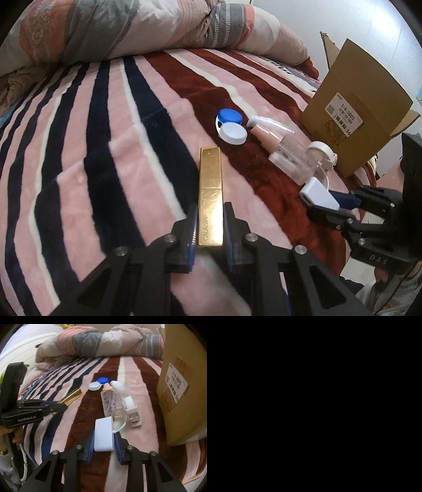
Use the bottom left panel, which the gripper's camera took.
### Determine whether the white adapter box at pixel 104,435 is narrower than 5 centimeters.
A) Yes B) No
A

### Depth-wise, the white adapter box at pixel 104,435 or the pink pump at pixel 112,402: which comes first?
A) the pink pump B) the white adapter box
B

